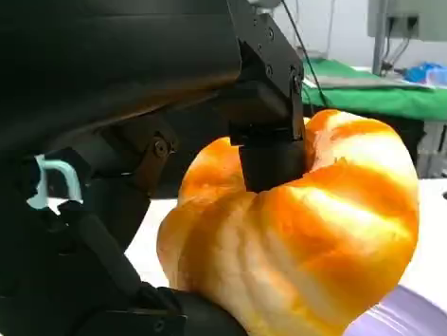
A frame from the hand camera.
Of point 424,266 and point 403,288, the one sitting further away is point 424,266.
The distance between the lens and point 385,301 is 27.0 centimetres.
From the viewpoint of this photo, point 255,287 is 11.3 centimetres away.
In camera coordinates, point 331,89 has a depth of 83.4 centimetres.
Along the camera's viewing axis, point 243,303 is 11.6 centimetres out.
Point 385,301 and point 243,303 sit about 20.1 centimetres from each other.
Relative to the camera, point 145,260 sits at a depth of 35.8 centimetres.
